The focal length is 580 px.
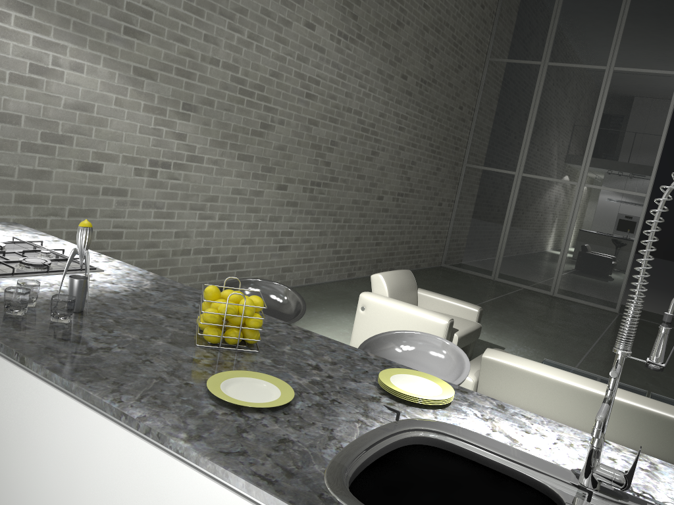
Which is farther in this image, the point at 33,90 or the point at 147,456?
the point at 33,90

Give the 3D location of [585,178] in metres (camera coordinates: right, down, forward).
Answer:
(4.27, -1.27, 10.04)

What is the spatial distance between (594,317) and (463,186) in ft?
11.4

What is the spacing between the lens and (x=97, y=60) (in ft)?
13.9

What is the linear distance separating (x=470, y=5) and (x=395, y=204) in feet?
12.0

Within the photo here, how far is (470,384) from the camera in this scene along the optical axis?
3.32 m

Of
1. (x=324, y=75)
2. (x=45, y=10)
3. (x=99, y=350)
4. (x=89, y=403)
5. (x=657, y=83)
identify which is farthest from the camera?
(x=657, y=83)

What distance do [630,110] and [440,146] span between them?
3.15 meters

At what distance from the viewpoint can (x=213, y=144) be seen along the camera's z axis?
544cm

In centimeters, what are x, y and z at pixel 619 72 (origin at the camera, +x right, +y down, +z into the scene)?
(470, -301, 973)

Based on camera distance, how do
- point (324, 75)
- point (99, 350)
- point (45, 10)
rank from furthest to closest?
1. point (324, 75)
2. point (45, 10)
3. point (99, 350)

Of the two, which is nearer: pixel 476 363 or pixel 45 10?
pixel 476 363

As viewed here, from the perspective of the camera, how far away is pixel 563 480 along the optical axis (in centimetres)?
130

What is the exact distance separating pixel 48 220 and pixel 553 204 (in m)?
8.54

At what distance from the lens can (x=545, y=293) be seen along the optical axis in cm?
1046

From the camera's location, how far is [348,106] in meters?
7.25

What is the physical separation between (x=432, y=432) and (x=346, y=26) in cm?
620

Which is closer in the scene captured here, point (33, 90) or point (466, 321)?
point (33, 90)

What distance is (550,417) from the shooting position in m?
3.18

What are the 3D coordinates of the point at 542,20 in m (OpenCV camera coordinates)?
(3.63, -4.11, 10.33)

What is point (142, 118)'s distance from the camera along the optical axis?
470 centimetres

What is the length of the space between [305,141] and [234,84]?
1.36 m

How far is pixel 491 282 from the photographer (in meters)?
10.6
